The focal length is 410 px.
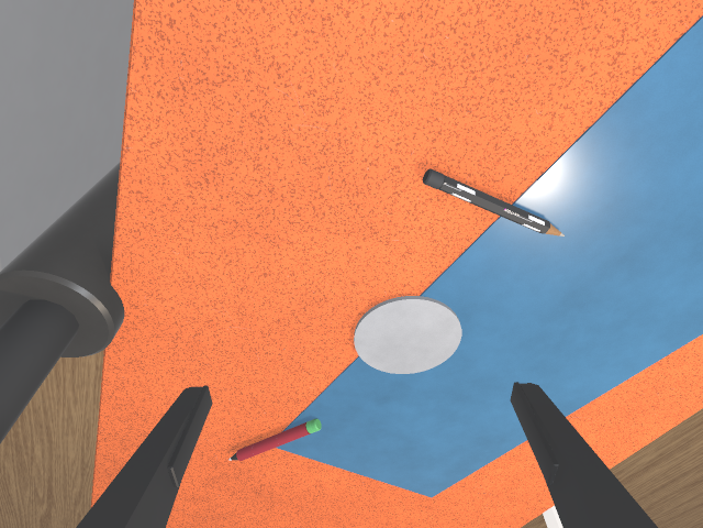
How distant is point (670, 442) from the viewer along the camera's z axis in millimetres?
2204

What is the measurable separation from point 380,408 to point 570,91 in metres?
0.32

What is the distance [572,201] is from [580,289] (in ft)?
0.28

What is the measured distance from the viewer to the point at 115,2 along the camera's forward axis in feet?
2.51

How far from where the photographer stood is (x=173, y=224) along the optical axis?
11.24 inches

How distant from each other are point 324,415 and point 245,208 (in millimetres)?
244

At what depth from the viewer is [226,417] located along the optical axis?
0.42 m

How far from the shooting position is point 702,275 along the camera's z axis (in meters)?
0.32

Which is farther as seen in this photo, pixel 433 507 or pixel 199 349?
pixel 433 507

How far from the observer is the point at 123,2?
79.3 centimetres

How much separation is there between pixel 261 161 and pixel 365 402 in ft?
0.86

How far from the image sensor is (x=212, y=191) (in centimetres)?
27.1

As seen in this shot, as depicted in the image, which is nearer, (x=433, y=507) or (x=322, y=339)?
(x=322, y=339)

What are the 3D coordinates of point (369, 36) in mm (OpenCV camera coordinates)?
(10, -121, 219)

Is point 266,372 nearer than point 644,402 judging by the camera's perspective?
Yes

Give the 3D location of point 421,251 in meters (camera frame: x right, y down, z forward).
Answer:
(0.051, -0.009, 0.303)

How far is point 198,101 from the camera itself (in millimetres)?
237

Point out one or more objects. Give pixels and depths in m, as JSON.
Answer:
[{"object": "coaster", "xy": [408, 334], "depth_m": 0.347}, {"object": "pencil", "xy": [488, 202], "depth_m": 0.267}, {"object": "marker", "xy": [278, 440], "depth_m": 0.429}]
